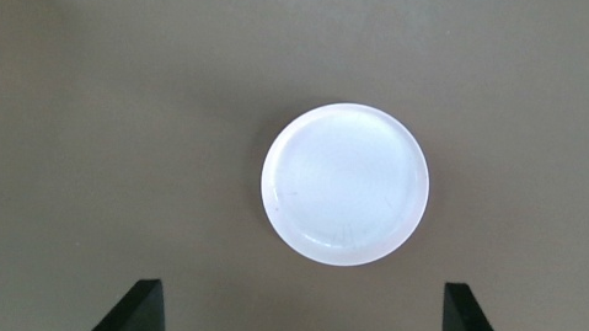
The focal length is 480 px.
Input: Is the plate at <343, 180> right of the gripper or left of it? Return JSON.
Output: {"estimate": "right"}
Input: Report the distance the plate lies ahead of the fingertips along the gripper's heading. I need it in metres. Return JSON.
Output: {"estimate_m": 0.367}
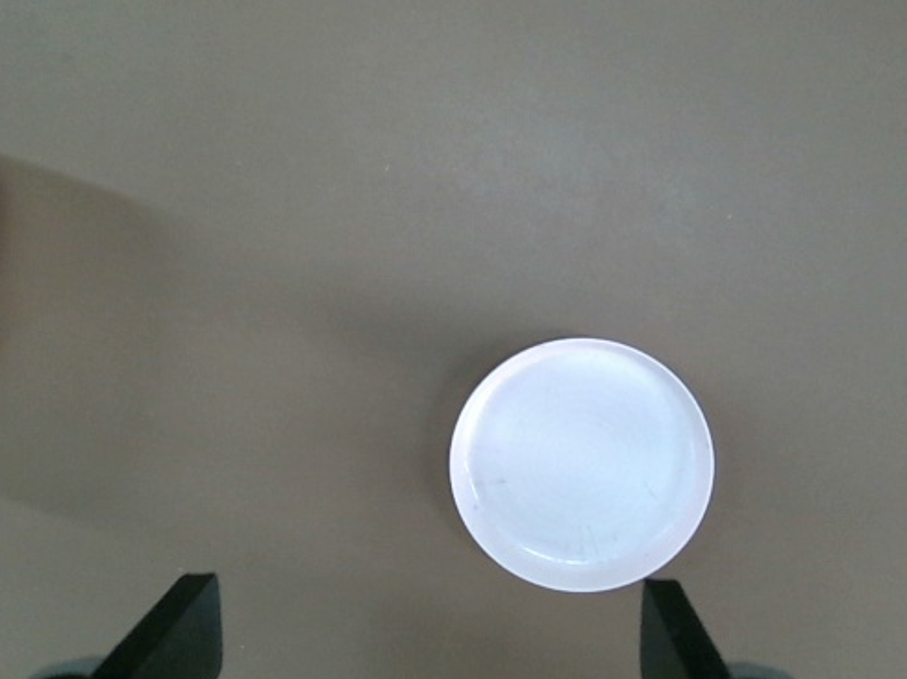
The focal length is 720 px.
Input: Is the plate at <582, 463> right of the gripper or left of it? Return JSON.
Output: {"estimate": "right"}
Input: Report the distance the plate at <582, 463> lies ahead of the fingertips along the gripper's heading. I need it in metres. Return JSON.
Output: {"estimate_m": 0.343}
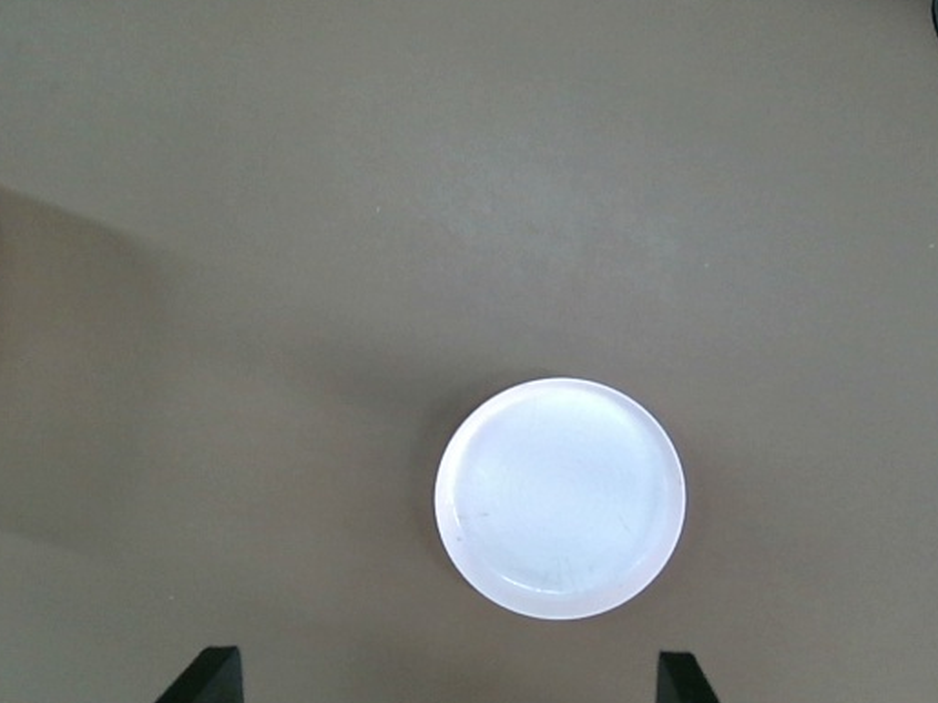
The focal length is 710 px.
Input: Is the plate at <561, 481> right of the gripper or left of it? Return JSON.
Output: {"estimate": "right"}
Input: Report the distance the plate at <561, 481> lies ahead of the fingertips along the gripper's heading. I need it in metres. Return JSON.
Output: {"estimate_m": 0.363}
